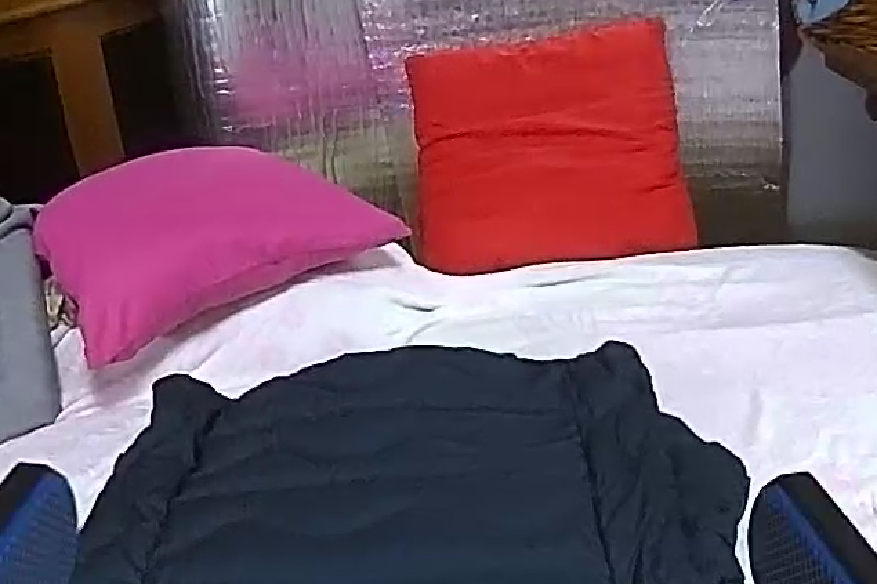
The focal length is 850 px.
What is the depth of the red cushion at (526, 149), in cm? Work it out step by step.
Physical size ≈ 38.4 cm
Opposite edges: (418, 162), (677, 132)
Size in pixels = √((677 − 418)² + (162 − 132)²) = 261 px
Depth = focal length × physical size ÷ size in pixels = 850 × 38.4 ÷ 261 = 125.1 cm
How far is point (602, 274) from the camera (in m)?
1.033
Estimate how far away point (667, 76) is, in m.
1.232
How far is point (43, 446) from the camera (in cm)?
83.8
